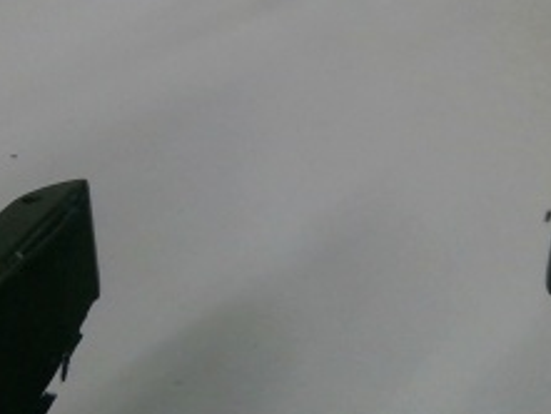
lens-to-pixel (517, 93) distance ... 0.207 m
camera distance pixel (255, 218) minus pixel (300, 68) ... -0.037 m
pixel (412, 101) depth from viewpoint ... 0.199 m
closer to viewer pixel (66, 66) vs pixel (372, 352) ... Pixel (372, 352)
